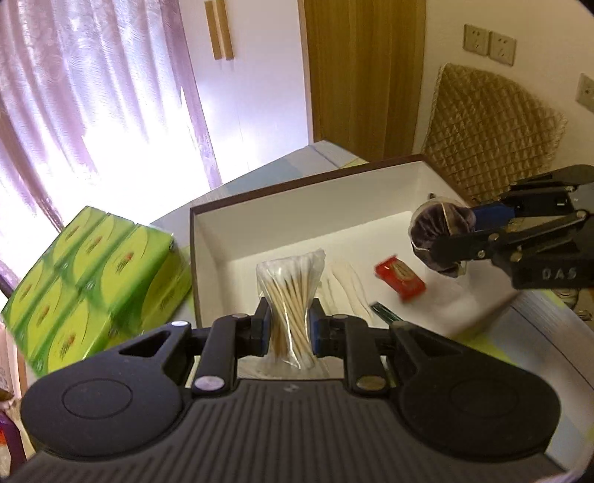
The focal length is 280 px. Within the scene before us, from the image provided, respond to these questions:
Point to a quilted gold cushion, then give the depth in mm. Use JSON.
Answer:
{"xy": [489, 137], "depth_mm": 611}

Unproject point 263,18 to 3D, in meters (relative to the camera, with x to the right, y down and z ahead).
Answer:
(-0.066, -0.519, 0.504)

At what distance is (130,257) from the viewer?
305 millimetres

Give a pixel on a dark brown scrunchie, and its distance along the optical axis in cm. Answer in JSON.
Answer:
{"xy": [433, 230], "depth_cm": 17.5}

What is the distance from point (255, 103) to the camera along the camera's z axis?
0.765 metres

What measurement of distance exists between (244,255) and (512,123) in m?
0.767

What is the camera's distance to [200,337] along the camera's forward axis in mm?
91

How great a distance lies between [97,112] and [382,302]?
1.272 meters

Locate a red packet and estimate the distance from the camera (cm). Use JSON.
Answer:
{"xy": [400, 280], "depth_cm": 33.2}

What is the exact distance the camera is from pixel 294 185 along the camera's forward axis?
0.347 meters

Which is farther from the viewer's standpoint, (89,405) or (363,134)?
(363,134)

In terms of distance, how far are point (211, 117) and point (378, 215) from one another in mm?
990

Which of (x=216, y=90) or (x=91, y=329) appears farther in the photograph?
(x=216, y=90)

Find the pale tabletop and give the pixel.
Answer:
(549, 334)

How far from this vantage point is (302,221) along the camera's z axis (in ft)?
1.291

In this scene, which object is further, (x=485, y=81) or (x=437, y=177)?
(x=485, y=81)

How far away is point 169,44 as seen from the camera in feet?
2.969

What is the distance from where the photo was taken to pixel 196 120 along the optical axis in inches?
47.41

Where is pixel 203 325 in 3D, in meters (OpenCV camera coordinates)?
(-0.080, 0.080, 0.232)

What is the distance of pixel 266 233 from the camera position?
0.391 meters

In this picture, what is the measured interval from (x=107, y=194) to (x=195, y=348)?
4.471 ft
